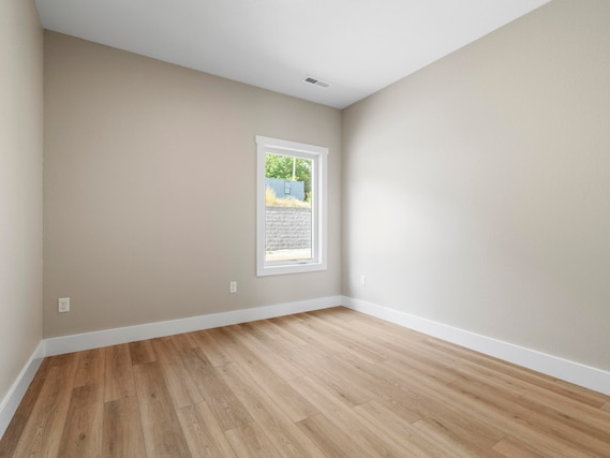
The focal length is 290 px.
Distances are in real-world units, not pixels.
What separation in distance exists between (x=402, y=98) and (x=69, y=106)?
10.5 feet

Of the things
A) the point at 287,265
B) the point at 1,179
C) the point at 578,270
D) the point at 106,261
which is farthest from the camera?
the point at 287,265

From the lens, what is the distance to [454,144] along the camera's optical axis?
2.77 m

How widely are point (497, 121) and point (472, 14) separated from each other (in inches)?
32.7

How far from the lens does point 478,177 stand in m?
2.58

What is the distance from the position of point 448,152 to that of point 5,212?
3320 millimetres

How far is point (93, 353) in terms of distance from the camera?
2335 millimetres

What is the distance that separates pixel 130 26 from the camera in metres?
2.28

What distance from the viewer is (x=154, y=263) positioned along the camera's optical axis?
272 centimetres

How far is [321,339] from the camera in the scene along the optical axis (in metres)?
2.79

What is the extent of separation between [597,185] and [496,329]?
1264 millimetres

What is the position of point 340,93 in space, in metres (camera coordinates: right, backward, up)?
(0.42, -3.57, 1.65)

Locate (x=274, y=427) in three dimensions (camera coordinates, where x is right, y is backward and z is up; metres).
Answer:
(-0.16, -1.53, -1.05)

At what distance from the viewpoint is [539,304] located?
2.25 metres

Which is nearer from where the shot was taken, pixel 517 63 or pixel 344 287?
pixel 517 63

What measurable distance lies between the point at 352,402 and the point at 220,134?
2.72 metres

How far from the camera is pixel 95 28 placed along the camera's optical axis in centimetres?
229

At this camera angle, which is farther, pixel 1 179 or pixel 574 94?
pixel 574 94

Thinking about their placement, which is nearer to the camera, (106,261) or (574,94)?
(574,94)

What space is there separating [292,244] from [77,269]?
2252 millimetres

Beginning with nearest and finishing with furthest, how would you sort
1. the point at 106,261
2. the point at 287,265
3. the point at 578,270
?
the point at 578,270
the point at 106,261
the point at 287,265

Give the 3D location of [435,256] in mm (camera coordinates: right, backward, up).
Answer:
(1268, -2913, -273)

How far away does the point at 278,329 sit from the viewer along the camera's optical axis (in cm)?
301
